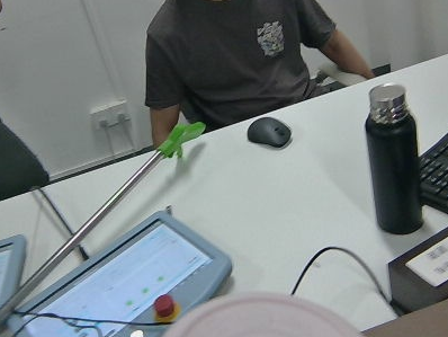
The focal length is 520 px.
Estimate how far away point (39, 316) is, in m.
0.750
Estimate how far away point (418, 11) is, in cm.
208.5
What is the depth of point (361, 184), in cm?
94.5
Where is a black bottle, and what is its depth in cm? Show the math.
Position in the image: (391, 134)
Opposite edges: (385, 85), (403, 234)
Size in the image = √((403 − 385)² + (234 − 85)²) = 150 px
Physical size ≈ 23.4 cm
Distance = focal length × physical size / size in the image = 520 × 23.4 / 150 = 81.1 cm
